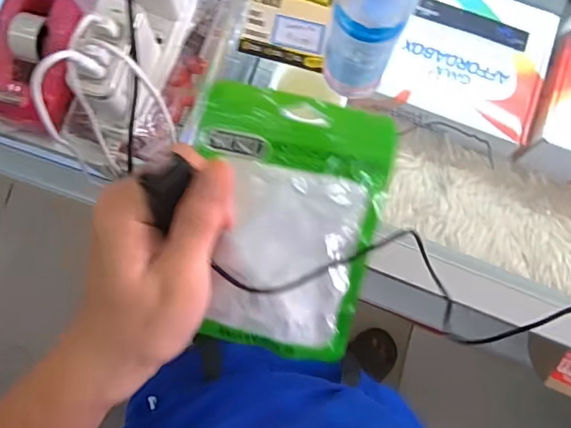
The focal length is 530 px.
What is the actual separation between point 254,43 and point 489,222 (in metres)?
0.364

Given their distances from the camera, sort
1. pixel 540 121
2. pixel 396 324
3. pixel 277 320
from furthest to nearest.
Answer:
pixel 396 324, pixel 540 121, pixel 277 320

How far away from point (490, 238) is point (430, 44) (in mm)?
241

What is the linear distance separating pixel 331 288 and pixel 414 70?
411mm

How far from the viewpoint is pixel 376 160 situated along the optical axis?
274mm

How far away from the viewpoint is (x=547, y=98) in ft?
1.982

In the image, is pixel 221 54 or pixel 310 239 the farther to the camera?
pixel 221 54

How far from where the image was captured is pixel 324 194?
0.910 ft

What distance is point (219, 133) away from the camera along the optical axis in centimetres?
27.1

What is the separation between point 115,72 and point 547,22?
56.3 cm

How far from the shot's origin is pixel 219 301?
0.300 m

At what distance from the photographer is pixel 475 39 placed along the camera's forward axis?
2.079ft

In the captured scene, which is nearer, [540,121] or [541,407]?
[540,121]

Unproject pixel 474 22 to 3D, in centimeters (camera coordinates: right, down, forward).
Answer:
(22.9, -23.2, 64.1)

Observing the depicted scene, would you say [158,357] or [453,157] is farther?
[453,157]

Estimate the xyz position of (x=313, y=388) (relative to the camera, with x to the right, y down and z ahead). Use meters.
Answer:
(0.023, 0.143, 0.435)

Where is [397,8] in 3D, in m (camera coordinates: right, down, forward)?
(0.061, -0.112, 0.287)

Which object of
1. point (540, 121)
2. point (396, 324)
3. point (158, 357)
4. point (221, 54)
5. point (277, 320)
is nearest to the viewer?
point (158, 357)

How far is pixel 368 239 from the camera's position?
0.943 feet

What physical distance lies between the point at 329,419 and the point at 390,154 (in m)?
0.212

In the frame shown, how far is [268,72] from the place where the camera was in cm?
57.8

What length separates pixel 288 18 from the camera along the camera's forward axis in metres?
0.417

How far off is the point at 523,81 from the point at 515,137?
0.077m
